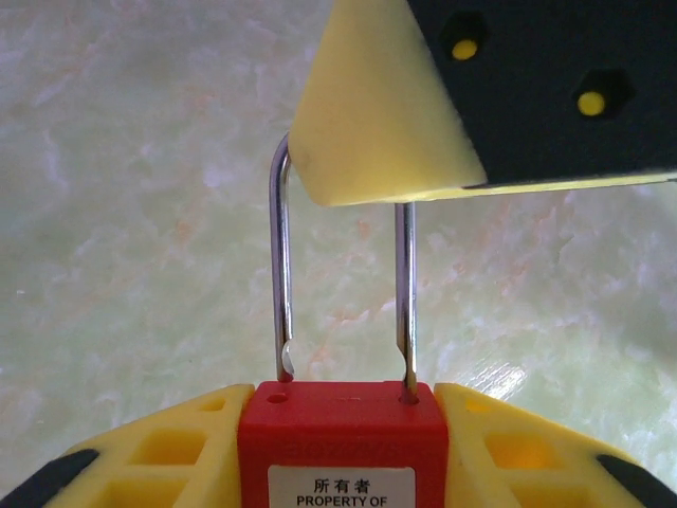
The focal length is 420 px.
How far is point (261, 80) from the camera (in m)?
0.30
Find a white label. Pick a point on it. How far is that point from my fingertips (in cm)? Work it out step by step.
Where the fingertips would meet: at (343, 383), depth ≈ 9.5 cm
White label: at (302, 487), depth ≈ 7.5 cm
Forward = object depth - fingertip depth = 7.5 - 9.5 = -2.0 cm
Right of the fingertips ≈ -0.8 cm
Down from the fingertips ≈ 1.3 cm
Straight-line distance = sqrt(forward^2 + right^2 + down^2) = sqrt((-2.0)^2 + (-0.8)^2 + 1.3^2) = 2.5 cm
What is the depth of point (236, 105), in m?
0.29
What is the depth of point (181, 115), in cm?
28.2
